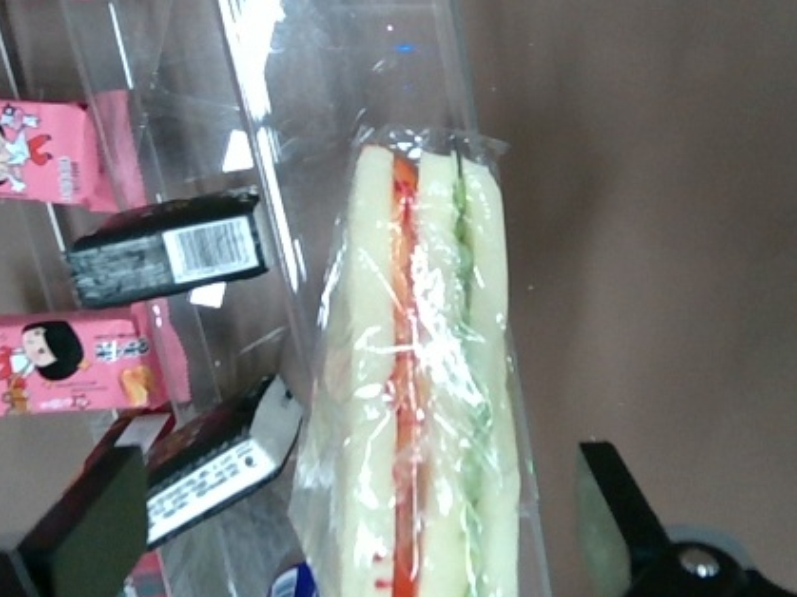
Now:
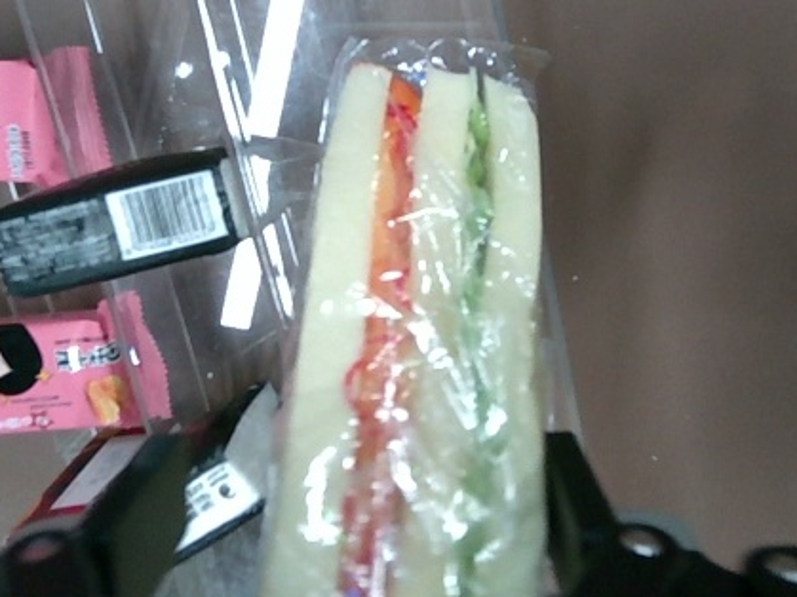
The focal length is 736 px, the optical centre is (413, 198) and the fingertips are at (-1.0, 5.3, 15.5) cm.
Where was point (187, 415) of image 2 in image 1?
[203, 398]
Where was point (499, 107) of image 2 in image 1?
[473, 183]
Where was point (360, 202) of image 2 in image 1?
[379, 258]
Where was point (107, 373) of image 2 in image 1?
[138, 363]
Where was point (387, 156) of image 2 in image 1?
[396, 222]
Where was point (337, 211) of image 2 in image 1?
[364, 265]
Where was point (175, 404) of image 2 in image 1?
[193, 389]
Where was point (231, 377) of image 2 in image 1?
[235, 367]
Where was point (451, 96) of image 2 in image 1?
[439, 174]
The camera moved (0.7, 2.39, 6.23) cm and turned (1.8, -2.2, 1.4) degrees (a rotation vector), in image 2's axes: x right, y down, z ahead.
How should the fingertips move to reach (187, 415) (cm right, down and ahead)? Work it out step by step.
Same point in image 1: (203, 398)
Lens distortion: small
Without the rotation = (203, 398) rotated by (-1.8, 2.2, -1.4) degrees = (237, 426)
Shift in x = 237 - 187 = 50 px
Pixels from centre = 237 - 413 = -176 px
Depth = (focal length × move right - pixels from centre × move ahead) / shift = (736 × 0.7 - (-176) × 6.23) / 50 = (515.2 - (-1096.48)) / 50 = 1611.68 / 50 = 32.2 cm
Right of the camera = (x - centre x) × depth / focal length = (187 - 413) × 32.2 / 736 = -9.9 cm
Down from the camera = (y - centre y) × depth / focal length = (415 - 198) × 32.2 / 736 = 9.5 cm
Offset = (right, down, depth) - fingertips = (-9.9, 9.5, 32.2) - (-1.0, 5.3, 15.5) = (-8.9, 4.2, 16.7) cm
Between the fingers? no
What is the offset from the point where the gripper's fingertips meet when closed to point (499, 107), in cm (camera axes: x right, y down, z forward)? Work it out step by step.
Same point in image 1: (473, 183)
Lens distortion: small
Without the rotation = (473, 183) rotated by (-1.8, 2.2, -1.4) degrees = (501, 204)
Shift in y = 204 - 107 = 97 px
Pixels from centre = 204 - 198 = 6 px
Depth = (focal length × move down - pixels from centre × move ahead) / shift = (736 × 2.39 - 6 × 6.23) / 97 = (1759.04 - 37.38) / 97 = 1721.66 / 97 = 17.7 cm
Right of the camera = (x - centre x) × depth / focal length = (499 - 413) × 17.7 / 736 = 2.1 cm
Down from the camera = (y - centre y) × depth / focal length = (107 - 198) × 17.7 / 736 = -2.2 cm
Offset = (right, down, depth) - fingertips = (2.1, -2.2, 17.7) - (-1.0, 5.3, 15.5) = (3.1, -7.5, 2.2) cm
Between the fingers? no
